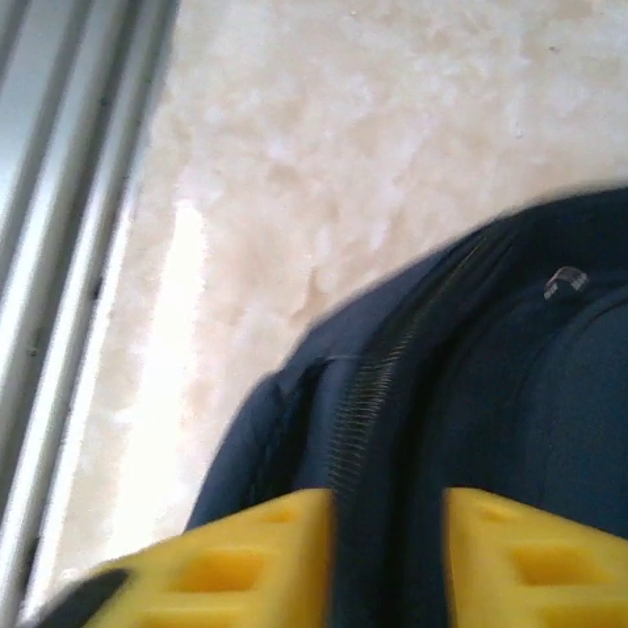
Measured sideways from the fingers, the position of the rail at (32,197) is 15.8 cm to the left.
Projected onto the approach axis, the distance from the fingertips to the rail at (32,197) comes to 16.2 cm.
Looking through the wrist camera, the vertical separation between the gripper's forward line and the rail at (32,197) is 2.3 cm up.
